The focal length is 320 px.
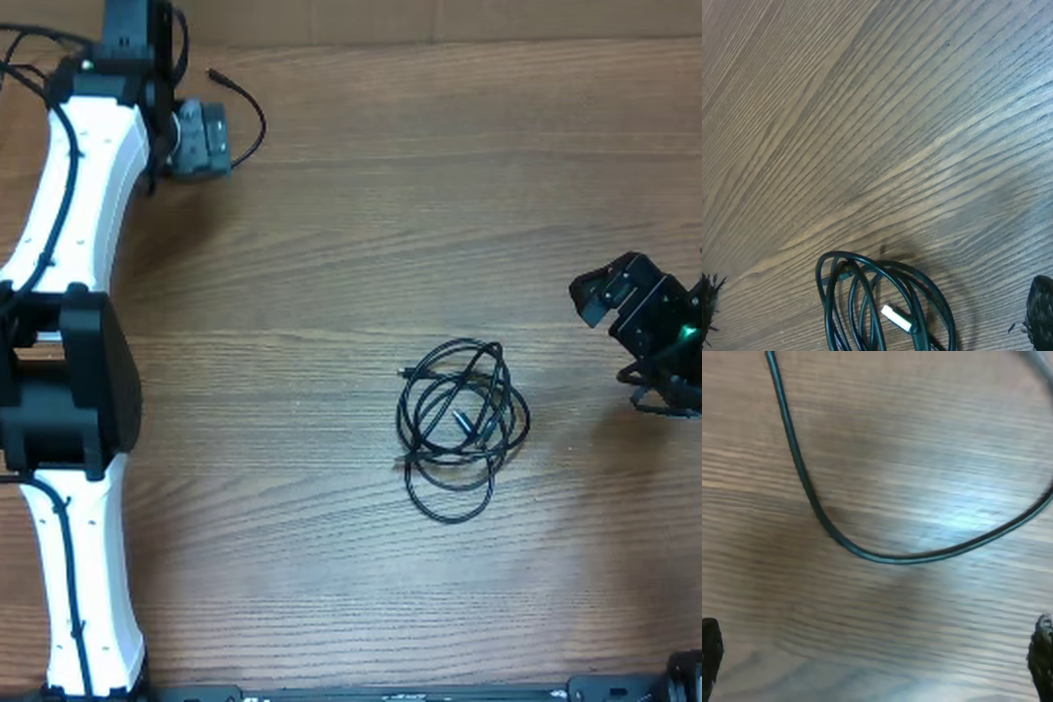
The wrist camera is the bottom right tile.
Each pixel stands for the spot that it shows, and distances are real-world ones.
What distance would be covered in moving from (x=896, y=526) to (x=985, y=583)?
0.061 m

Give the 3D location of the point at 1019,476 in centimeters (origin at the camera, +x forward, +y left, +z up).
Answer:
(18.0, -8.1, 2.9)

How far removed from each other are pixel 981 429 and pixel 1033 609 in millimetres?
108

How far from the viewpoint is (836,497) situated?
183 millimetres

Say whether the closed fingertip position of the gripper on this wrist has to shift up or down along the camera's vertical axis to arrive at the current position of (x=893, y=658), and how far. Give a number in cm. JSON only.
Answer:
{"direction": "down", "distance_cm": 4.3}

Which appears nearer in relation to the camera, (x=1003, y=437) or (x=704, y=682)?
(x=704, y=682)

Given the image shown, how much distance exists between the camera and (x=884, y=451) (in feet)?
0.597

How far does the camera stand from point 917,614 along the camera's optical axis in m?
0.183

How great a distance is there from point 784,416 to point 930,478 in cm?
9.1

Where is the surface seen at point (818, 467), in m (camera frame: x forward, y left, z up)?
(0.183, 0.034, 0.034)

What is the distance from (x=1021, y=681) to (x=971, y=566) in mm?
74

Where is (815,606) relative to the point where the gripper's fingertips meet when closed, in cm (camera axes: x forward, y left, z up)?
(8.9, 3.6, -1.2)

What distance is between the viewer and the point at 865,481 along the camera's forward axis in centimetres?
18.2

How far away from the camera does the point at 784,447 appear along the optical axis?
0.183 metres

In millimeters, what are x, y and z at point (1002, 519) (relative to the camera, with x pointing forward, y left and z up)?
(181, -72, 4)

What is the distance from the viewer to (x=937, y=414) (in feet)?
0.593

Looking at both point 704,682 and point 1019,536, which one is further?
point 1019,536

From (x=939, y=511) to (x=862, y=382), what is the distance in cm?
8.6

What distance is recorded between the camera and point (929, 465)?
0.181 metres

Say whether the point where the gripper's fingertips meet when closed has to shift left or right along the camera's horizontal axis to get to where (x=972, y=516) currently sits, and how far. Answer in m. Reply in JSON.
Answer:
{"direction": "right", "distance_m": 0.055}

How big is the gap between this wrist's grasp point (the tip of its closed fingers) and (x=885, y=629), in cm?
9.2

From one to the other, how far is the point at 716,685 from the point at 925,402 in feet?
0.677

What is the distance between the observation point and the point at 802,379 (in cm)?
18.2

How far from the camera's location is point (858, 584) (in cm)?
18.4
